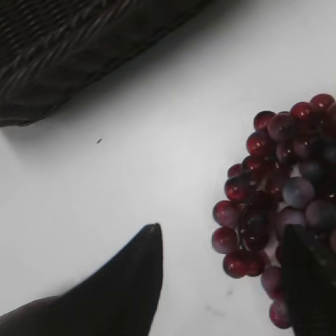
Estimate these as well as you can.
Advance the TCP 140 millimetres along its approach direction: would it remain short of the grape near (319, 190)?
No.
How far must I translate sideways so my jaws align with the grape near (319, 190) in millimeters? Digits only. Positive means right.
65
